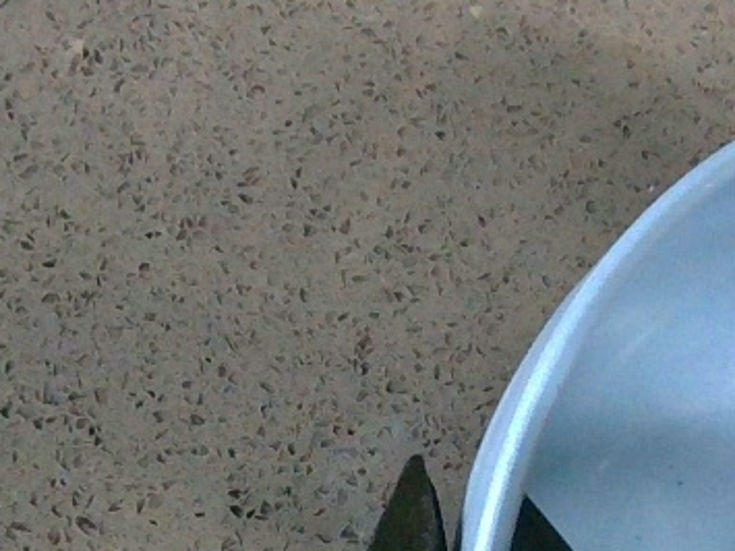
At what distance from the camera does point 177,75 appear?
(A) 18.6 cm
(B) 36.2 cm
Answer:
(A)
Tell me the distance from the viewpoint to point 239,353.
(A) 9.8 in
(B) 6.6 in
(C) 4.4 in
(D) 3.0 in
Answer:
(B)
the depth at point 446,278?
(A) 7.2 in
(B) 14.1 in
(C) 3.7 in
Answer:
(A)
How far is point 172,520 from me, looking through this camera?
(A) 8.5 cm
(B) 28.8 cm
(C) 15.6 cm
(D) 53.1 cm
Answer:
(C)
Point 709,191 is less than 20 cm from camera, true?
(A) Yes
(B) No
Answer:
(A)
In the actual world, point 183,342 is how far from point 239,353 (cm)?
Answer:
1.1 cm
